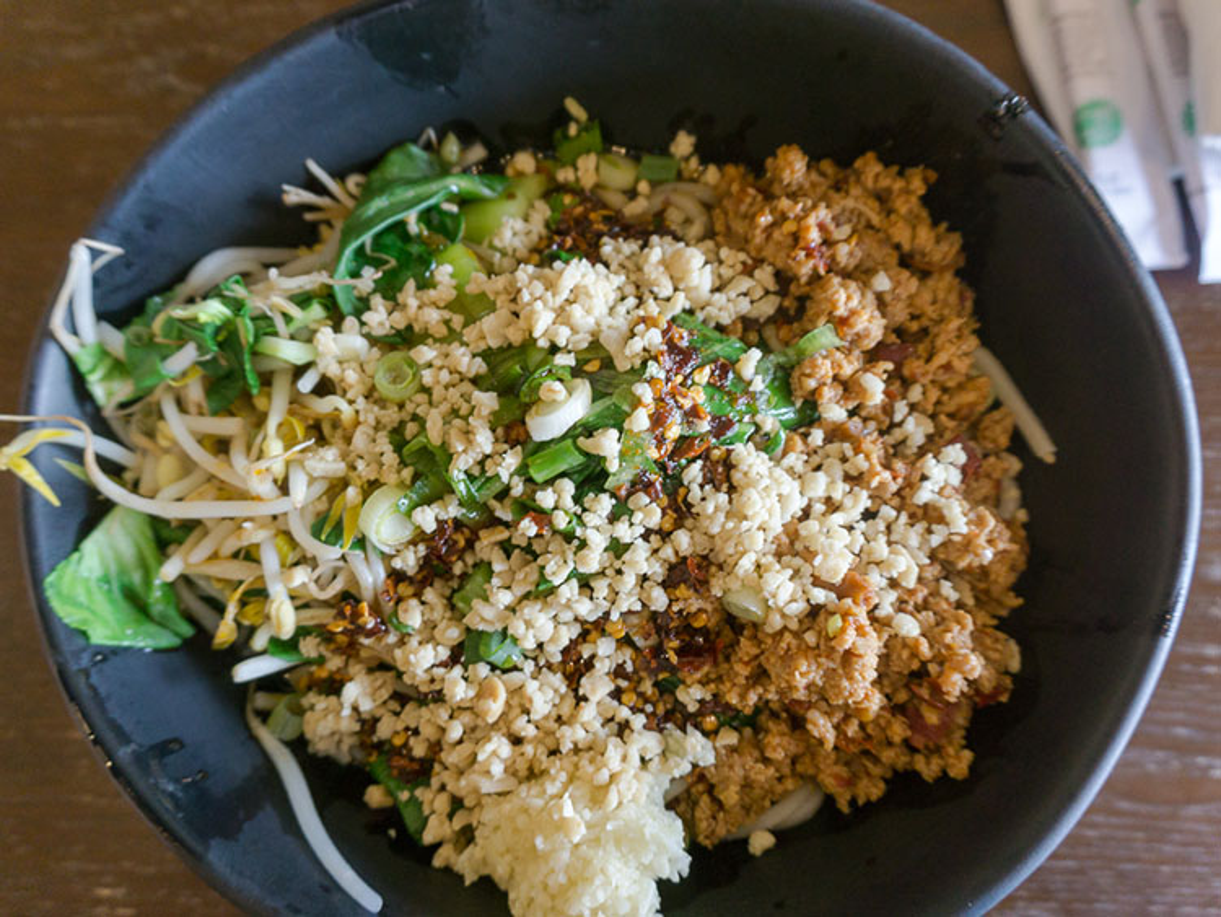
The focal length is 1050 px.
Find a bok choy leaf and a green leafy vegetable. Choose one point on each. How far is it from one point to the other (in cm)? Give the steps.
Bok choy leaf: at (118, 587), depth: about 19.4 cm
Green leafy vegetable: at (396, 210), depth: about 19.7 cm
Difference across the image: about 8.7 cm
Depth difference = 19.7 - 19.4 = 0.3 cm
Straight-line distance = sqrt(difference across the image^2 + depth difference^2) = sqrt(8.7^2 + 0.3^2) = 8.7 cm
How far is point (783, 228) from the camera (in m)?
0.192
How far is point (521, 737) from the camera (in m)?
0.187
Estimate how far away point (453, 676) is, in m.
0.186
